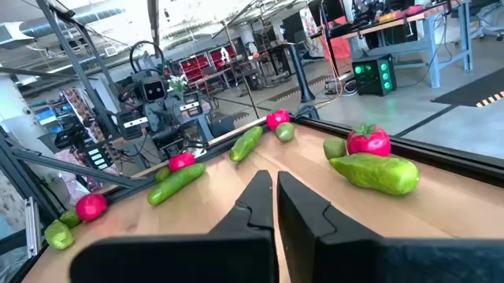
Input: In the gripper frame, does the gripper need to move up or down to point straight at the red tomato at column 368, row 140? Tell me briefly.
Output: Shift down.
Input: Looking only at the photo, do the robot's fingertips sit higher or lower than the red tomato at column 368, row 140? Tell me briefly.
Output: In the photo, the robot's fingertips appear lower than the red tomato at column 368, row 140.
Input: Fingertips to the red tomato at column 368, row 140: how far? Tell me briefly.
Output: The red tomato at column 368, row 140 is 34.2 centimetres away.
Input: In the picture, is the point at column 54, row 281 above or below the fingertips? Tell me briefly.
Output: In the picture, the point at column 54, row 281 is below the fingertips.
